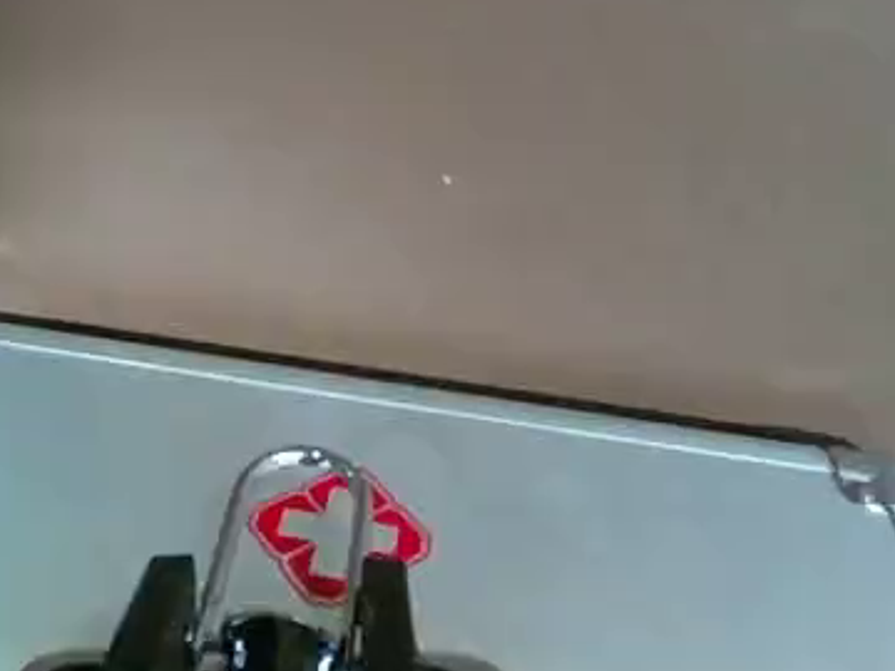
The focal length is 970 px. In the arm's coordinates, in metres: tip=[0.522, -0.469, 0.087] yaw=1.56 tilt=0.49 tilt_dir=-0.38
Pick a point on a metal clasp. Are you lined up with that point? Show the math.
Metal clasp: pixel (259, 662)
Going straight down, the gripper lands at: (281, 609)
Error right in the image ≈ 0.000 m
Error up in the image ≈ 0.004 m
Image right, in the arm's axes = (cos(yaw), sin(yaw)) = (cos(1.56), sin(1.56)) = (0.011, 1.000)
Image up, in the arm's axes = (-sin(yaw), cos(yaw)) = (-1.000, 0.011)
Move = error right · image right + error up · image up = 0.000 · (0.011, 1.000) + 0.004 · (-1.000, 0.011) = (-0.004, 0.000) m
New position = tip + move = (0.522, -0.469) + (-0.004, 0.000) = (0.518, -0.469) m
Length of the move = √((-0.004)² + 0.000²) = 0.004 m
Lined up (within 0.02 m)? 0.004 < 0.02, so yes
